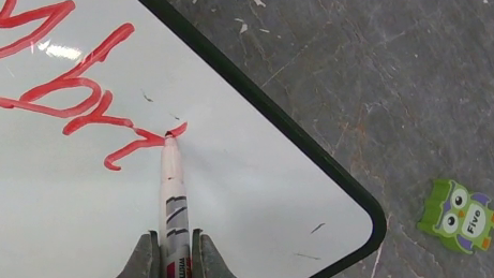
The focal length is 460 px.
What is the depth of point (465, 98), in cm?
42.0
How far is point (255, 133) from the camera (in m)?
0.18
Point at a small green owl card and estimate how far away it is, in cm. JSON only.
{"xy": [459, 219], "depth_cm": 40.1}
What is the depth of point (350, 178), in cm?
19.2
